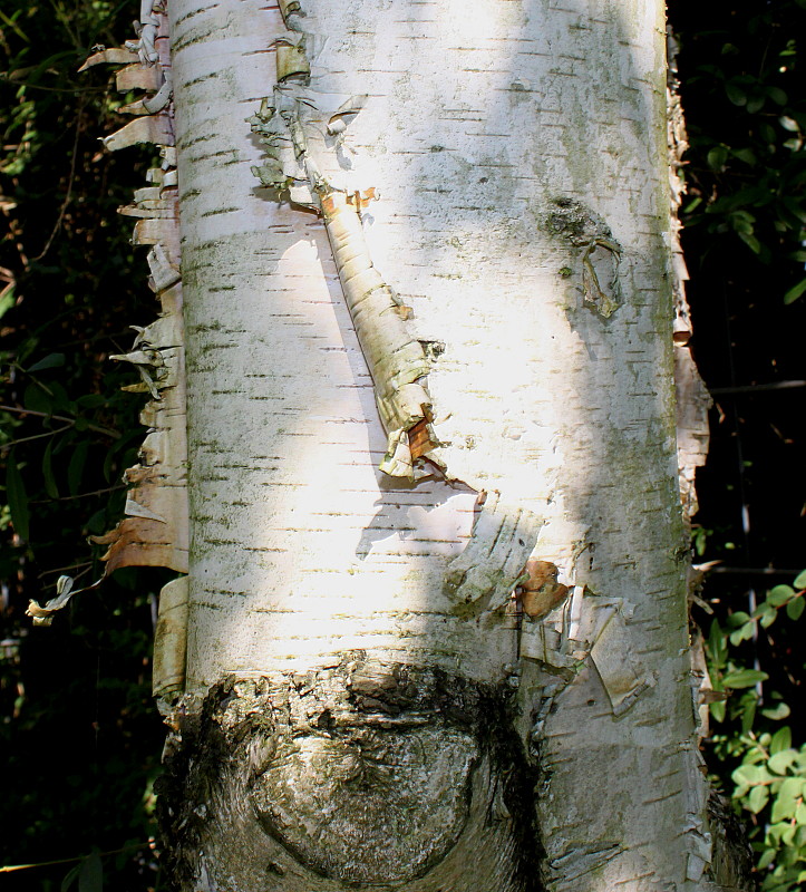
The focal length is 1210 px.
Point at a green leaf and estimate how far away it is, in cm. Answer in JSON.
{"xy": [49, 472], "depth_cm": 83.9}
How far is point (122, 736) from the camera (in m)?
1.184
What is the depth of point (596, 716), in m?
0.565
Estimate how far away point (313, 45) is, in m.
0.553
